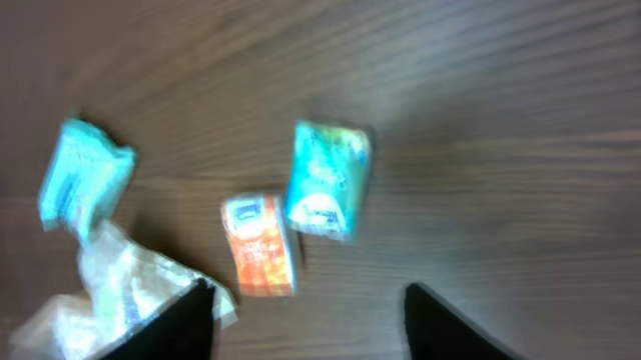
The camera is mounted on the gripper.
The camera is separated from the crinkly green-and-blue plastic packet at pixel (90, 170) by 297 mm.
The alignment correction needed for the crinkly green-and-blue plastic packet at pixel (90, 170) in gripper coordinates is 210 mm to the left and 45 mm down.
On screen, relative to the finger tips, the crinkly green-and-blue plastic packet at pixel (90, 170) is higher.
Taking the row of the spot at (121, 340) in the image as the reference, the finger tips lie above it.
